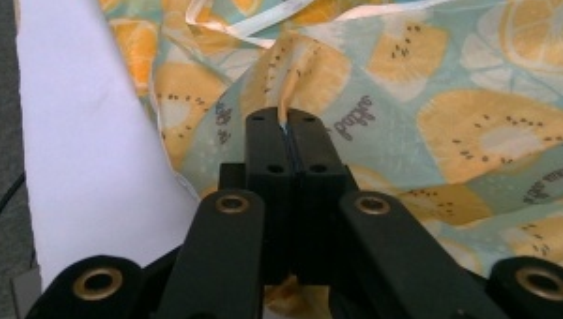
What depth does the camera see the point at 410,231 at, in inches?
2.7 inches
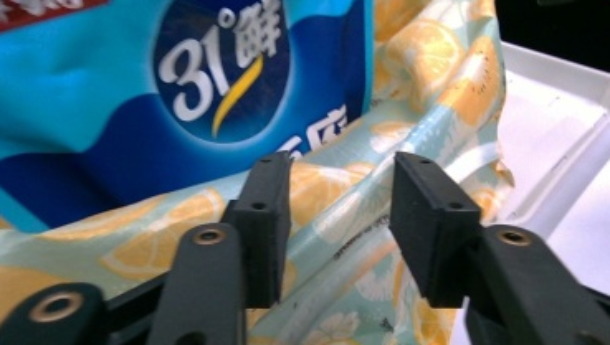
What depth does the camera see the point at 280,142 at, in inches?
6.5 inches
